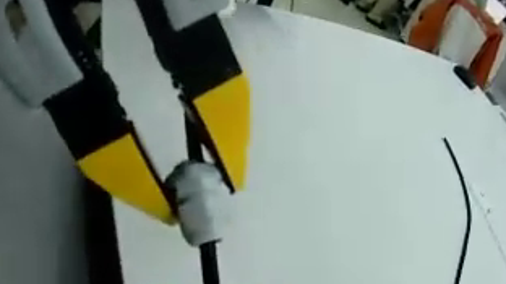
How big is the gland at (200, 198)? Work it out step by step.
Physical size: about 3.3 cm
Edges: (189, 161), (215, 243)
Size in the image = sqrt((215 - 189)^2 + (243 - 161)^2) = 86 px
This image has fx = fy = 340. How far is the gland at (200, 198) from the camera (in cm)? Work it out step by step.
Distance = focal length * physical size / size in the image = 340 * 3.3 / 86 = 13.0 cm
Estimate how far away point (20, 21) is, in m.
0.085
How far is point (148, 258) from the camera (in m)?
0.254
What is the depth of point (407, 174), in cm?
43.2
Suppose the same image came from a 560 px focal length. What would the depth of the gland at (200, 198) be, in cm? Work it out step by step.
Distance = focal length * physical size / size in the image = 560 * 3.3 / 86 = 21.5 cm
